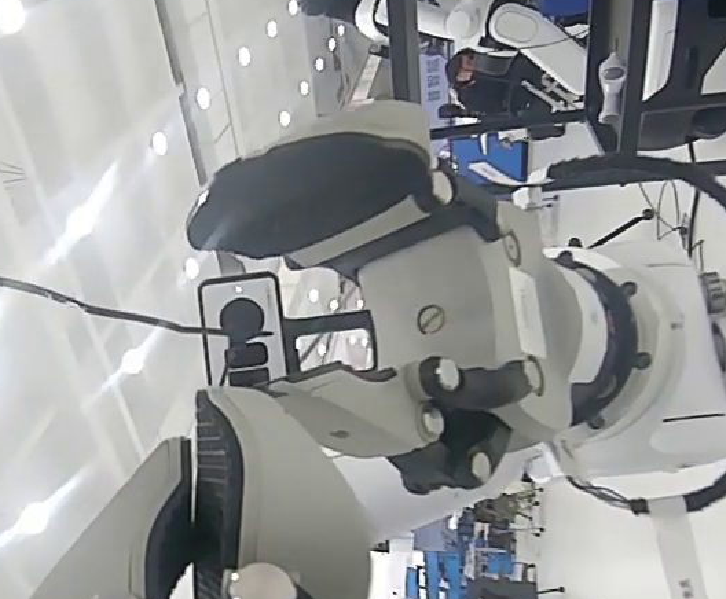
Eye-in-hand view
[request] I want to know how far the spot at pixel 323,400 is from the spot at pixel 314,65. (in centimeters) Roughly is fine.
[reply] 848
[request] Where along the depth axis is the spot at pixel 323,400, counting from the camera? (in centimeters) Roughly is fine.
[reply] 18
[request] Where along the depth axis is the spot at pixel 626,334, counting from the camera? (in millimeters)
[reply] 262
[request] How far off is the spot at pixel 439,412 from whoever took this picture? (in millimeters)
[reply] 194
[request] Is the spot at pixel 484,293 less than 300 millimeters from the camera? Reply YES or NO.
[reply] YES
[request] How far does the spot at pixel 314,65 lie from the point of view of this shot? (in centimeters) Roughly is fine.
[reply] 820
